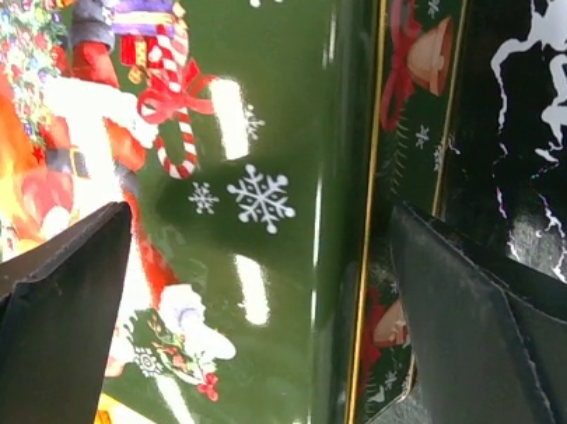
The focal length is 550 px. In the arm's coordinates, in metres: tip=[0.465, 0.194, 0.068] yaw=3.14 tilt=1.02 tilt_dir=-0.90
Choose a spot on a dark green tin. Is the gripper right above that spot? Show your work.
Dark green tin: at (217, 48)
Spot straight below the gripper: (258, 215)
Gap right in the picture ≈ 0.003 m
Gap up in the picture ≈ 0.045 m
Picture right, in the arm's axes = (cos(yaw), sin(yaw)) = (cos(3.14), sin(3.14)) = (-1.000, 0.002)
Picture up, in the arm's axes = (-sin(yaw), cos(yaw)) = (-0.002, -1.000)
Move = gap right · picture right + gap up · picture up = 0.003 · (-1.000, 0.002) + 0.045 · (-0.002, -1.000) = (-0.003, -0.045) m
Target = tip + move = (0.465, 0.194) + (-0.003, -0.045) = (0.462, 0.149) m
Length of the move = √((-0.003)² + (-0.045)²) = 0.045 m
Lined up (within 0.02 m)? 0.045 ≥ 0.02, so no
